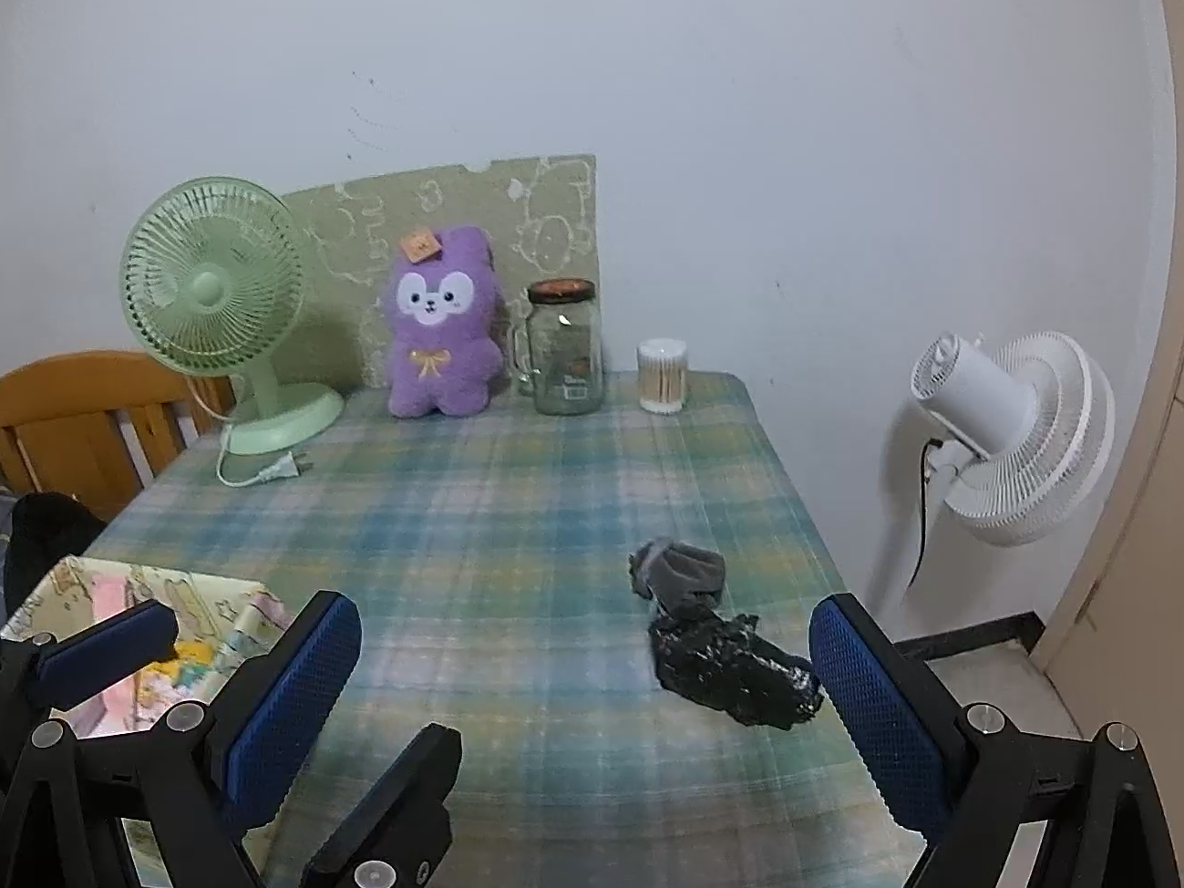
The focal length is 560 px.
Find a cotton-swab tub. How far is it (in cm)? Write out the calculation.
Location: (664, 378)
Edge pixels: (662, 338), (662, 414)
Size in pixels = 414 − 338 = 76 px
True size ≈ 8.3 cm
Depth = focal length × true size ÷ size in pixels = 560 × 8.3 ÷ 76 = 61.2 cm
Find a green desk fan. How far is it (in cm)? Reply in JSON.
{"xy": [224, 305], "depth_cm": 47.0}
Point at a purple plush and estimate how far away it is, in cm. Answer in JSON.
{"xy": [438, 324], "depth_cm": 59.7}
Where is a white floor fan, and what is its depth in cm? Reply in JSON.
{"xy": [1008, 433], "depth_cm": 53.2}
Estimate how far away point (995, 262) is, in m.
0.63
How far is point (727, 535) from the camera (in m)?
0.42
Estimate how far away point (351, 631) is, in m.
0.10
